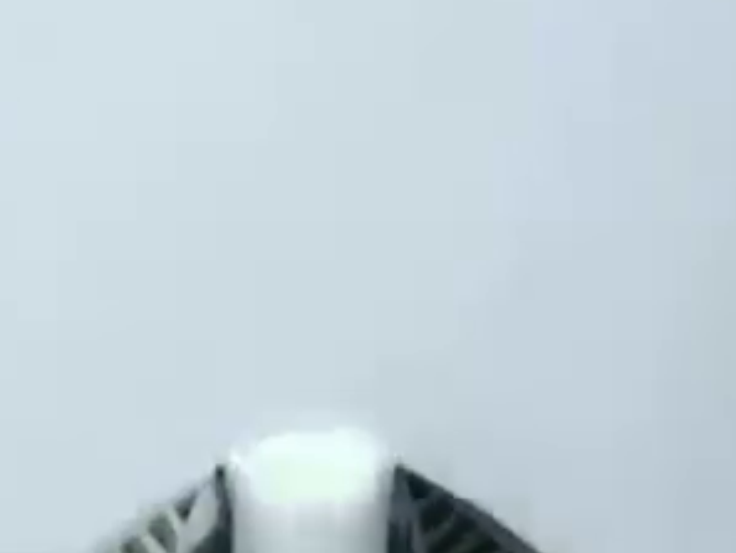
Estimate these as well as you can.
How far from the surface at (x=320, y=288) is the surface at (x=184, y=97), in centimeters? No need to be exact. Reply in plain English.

The 3D distance between the surface at (x=184, y=97) and the surface at (x=320, y=288) comes to 11 cm.

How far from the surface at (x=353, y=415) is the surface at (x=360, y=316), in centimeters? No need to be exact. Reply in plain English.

The 3D distance between the surface at (x=360, y=316) and the surface at (x=353, y=415) comes to 6 cm.

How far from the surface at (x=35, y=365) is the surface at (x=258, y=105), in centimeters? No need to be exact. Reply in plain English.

The 3D distance between the surface at (x=258, y=105) and the surface at (x=35, y=365) comes to 17 cm.

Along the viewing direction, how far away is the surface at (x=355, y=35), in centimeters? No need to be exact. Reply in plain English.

The camera is separated from the surface at (x=355, y=35) by 48 cm.

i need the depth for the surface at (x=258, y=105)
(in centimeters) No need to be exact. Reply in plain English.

Seen from the camera, the surface at (x=258, y=105) lies at a depth of 49 cm.

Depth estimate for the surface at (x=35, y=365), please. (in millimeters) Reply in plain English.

The camera is separated from the surface at (x=35, y=365) by 539 mm.

